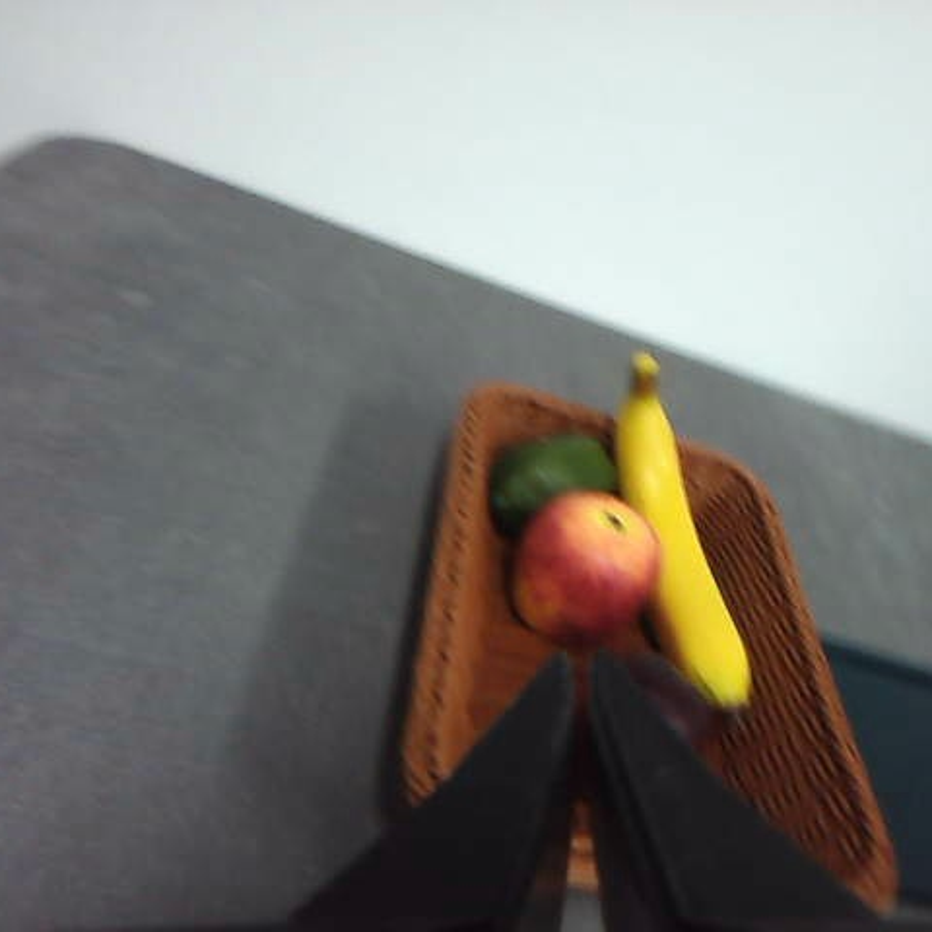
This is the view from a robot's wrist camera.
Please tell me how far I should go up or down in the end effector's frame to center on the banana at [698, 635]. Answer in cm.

15.4 centimeters down

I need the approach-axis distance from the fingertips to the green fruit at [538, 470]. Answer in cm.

About 32.3 centimeters

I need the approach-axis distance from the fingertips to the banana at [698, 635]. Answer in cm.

About 26.5 centimeters

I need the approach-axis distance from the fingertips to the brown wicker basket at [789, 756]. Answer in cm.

About 22.2 centimeters

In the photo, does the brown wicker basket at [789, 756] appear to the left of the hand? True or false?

False

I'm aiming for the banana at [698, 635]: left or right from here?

Right

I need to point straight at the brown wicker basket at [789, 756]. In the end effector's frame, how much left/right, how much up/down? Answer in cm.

9.2 centimeters to the right / 19.0 centimeters down

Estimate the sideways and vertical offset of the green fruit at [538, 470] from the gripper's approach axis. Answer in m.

0.023 meters to the left / 0.091 meters down

